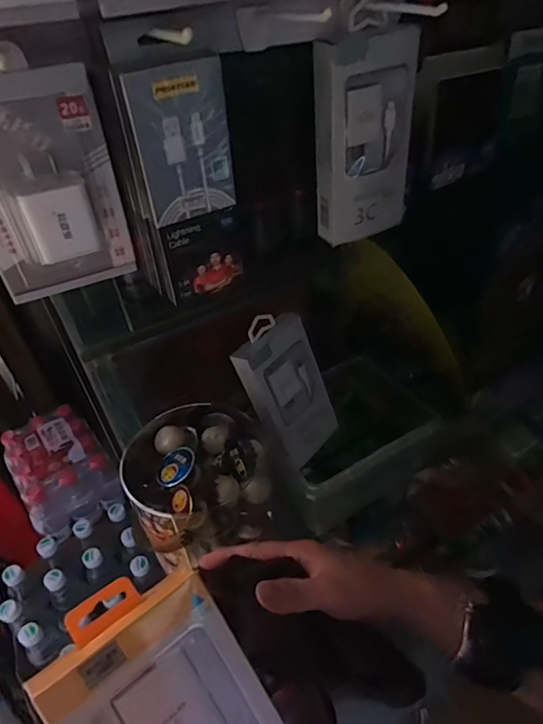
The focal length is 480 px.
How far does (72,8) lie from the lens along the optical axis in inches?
10.62

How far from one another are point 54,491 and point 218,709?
2.672 feet

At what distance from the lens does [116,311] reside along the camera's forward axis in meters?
0.483

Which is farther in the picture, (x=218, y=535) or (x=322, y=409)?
(x=322, y=409)

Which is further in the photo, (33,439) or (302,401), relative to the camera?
(33,439)

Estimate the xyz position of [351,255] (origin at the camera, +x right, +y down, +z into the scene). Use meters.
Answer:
(0.124, -0.161, 0.739)

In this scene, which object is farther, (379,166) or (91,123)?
(379,166)

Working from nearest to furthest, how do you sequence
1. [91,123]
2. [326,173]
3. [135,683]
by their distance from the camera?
1. [135,683]
2. [91,123]
3. [326,173]

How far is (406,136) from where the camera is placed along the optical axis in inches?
18.48

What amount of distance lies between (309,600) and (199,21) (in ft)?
1.276

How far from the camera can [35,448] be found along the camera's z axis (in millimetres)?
998

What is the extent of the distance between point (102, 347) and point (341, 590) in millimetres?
324

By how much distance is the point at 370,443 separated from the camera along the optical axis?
2.043 ft

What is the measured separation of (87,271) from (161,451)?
8.90 inches

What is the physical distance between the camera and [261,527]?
519mm

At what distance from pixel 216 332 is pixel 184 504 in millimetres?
388

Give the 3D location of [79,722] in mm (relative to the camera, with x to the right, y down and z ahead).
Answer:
(-96, 181, 236)

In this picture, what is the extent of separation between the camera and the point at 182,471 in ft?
1.596

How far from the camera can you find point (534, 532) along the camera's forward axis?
1.263 m

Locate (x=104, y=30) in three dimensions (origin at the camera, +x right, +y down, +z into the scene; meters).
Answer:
(-0.101, -0.200, 0.306)

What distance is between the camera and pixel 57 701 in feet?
0.765

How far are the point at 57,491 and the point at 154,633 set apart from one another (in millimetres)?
804

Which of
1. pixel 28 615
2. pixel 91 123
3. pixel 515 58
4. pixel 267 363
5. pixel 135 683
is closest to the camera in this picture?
pixel 135 683
